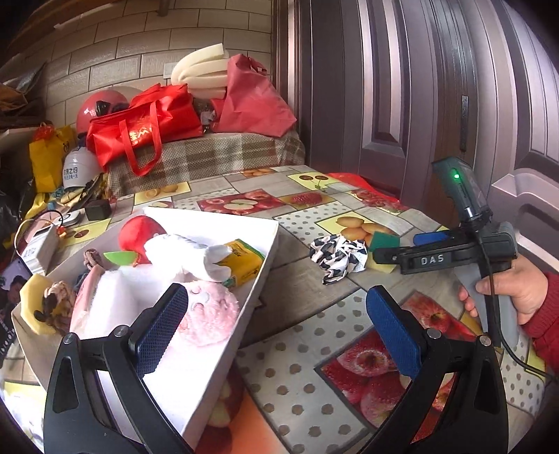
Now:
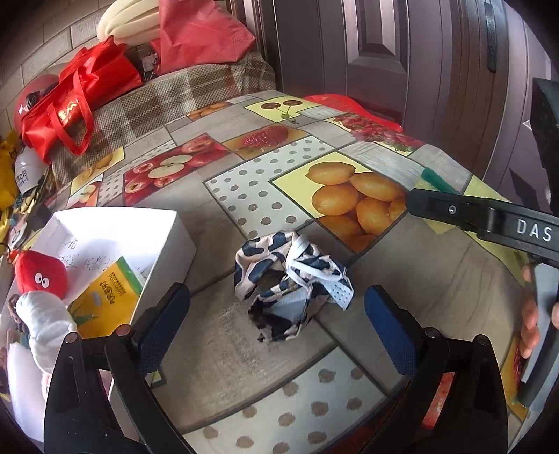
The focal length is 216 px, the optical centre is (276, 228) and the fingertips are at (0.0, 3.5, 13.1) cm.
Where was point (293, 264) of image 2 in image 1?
[341, 245]
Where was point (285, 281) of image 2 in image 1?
[337, 252]
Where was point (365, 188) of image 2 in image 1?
[370, 230]
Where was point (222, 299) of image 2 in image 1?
[299, 268]
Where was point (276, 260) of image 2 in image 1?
[332, 244]
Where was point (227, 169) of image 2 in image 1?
[287, 213]
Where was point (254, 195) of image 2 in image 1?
[306, 228]
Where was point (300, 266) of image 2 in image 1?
[344, 245]
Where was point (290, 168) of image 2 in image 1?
[326, 218]
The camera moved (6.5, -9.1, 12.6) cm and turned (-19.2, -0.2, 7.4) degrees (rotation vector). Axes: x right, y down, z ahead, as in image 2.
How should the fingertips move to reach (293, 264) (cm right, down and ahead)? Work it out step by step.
Same point in image 1: (341, 245)
Lens distortion: small
With the camera's turn undone = (341, 245) rotated by (19.2, 0.2, -7.4) degrees = (341, 162)
Disparity in y = 162 − 264 = -102 px
Pixels from centre = 162 − 228 = -66 px
Depth = (focal length × move down − pixels from centre × move ahead) ÷ disparity = (216 × (-9.1) − (-66) × 12.6) ÷ (-102) = (-1965.6 − (-831.6)) ÷ (-102) = -1134 ÷ (-102) = 11.1 cm
Right of the camera = (x − centre x) × depth ÷ focal length = (293 − 276) × 11.1 ÷ 216 = 0.9 cm
Down from the camera = (y − centre y) × depth ÷ focal length = (264 − 228) × 11.1 ÷ 216 = 1.8 cm
From the fingertips = (right, down, depth) − fingertips = (0.9, 1.8, 11.1) − (0.0, 3.5, 13.1) = (0.9, -1.7, -2.0) cm
If I closed now, would that point be between the fingertips? no
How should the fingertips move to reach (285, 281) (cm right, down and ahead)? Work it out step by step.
Same point in image 1: (337, 252)
Lens distortion: small
With the camera's turn undone = (337, 252) rotated by (19.2, 0.2, -7.4) degrees = (337, 170)
Disparity in y = 170 − 281 = -111 px
Pixels from centre = 170 − 228 = -58 px
Depth = (focal length × move down − pixels from centre × move ahead) ÷ disparity = (216 × (-9.1) − (-58) × 12.6) ÷ (-111) = (-1965.6 − (-730.8)) ÷ (-111) = -1234.8 ÷ (-111) = 11.1 cm
Right of the camera = (x − centre x) × depth ÷ focal length = (285 − 276) × 11.1 ÷ 216 = 0.5 cm
Down from the camera = (y − centre y) × depth ÷ focal length = (281 − 228) × 11.1 ÷ 216 = 2.7 cm
From the fingertips = (right, down, depth) − fingertips = (0.5, 2.7, 11.1) − (0.0, 3.5, 13.1) = (0.5, -0.8, -2.0) cm
If I closed now, would that point be between the fingertips? maybe
